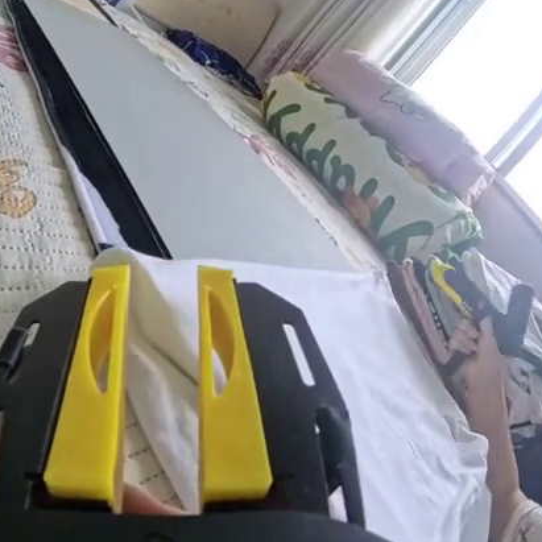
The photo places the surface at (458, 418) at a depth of 0.78 m.
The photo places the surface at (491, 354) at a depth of 1.13 m.
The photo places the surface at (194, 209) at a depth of 0.56 m.
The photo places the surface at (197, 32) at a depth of 3.07 m.
